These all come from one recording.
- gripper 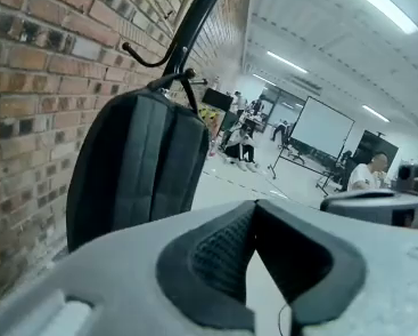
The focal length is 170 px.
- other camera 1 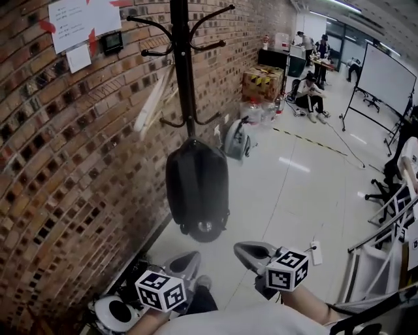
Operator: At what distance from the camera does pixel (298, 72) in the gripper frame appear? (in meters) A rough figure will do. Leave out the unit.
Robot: 3.1
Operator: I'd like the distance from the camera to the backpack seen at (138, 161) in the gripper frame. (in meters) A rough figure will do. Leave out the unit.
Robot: 0.3
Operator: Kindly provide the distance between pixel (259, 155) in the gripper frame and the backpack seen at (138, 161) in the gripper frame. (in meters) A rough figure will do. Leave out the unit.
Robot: 3.5
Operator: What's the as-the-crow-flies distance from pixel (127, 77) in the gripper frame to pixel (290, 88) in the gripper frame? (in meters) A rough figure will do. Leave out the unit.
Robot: 3.7
